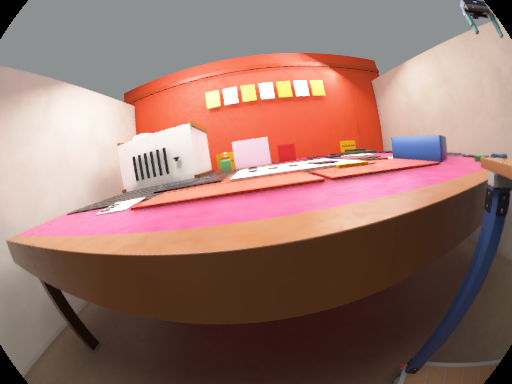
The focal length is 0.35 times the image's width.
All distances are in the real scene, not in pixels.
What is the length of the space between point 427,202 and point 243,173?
0.662 m

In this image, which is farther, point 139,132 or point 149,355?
point 139,132

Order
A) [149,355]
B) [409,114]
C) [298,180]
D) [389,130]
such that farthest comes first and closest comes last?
1. [389,130]
2. [409,114]
3. [149,355]
4. [298,180]

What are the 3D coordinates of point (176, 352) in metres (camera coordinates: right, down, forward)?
(-0.415, 0.837, 0.602)

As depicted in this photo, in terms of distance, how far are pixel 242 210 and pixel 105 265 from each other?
24.2 centimetres

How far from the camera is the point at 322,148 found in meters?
2.122

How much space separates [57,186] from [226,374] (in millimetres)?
1714

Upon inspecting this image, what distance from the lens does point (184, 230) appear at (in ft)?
0.795

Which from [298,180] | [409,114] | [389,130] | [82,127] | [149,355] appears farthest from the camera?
[389,130]

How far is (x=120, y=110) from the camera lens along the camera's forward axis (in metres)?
1.655

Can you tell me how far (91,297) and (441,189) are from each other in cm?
68.6

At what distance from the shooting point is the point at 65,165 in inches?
34.90

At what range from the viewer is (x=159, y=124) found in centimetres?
203.0

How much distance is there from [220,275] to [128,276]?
0.443 feet

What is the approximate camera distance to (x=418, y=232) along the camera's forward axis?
0.174 metres

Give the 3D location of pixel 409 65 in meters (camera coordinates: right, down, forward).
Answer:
(1.733, -1.428, 1.120)

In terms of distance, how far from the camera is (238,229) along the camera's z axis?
0.729 feet

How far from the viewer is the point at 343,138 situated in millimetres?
2096

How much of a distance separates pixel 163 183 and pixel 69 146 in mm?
1036

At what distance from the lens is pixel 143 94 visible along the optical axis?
1915mm

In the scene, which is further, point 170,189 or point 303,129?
point 303,129

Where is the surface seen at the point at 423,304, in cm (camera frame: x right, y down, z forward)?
(95.1, 63.9, 54.9)

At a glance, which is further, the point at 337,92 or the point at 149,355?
the point at 337,92
